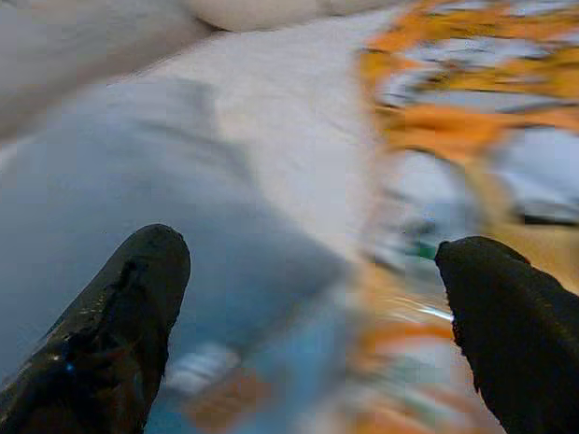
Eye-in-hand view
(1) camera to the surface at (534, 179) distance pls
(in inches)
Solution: Estimated at 10.5 in.
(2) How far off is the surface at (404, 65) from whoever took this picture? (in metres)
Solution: Estimated at 0.609 m.
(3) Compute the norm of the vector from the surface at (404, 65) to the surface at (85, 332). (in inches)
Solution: They're about 25.4 in apart.
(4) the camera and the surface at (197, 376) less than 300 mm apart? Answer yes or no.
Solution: yes
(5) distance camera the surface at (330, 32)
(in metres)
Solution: 0.949 m from the camera.
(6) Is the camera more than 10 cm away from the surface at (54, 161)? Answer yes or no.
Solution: yes
